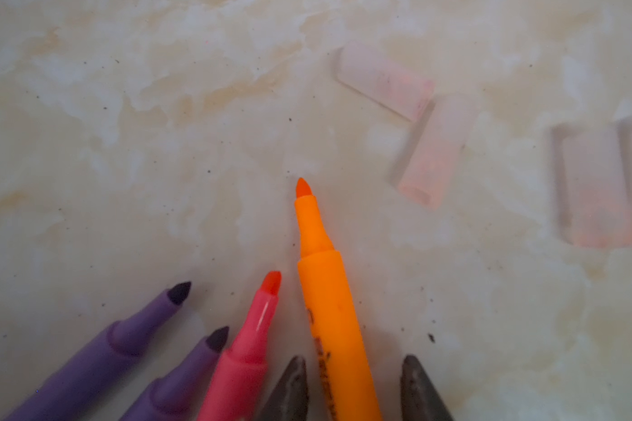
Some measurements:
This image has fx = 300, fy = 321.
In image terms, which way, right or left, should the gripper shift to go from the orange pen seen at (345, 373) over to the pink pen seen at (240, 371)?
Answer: left
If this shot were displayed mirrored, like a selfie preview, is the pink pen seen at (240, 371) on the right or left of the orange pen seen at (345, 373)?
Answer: right
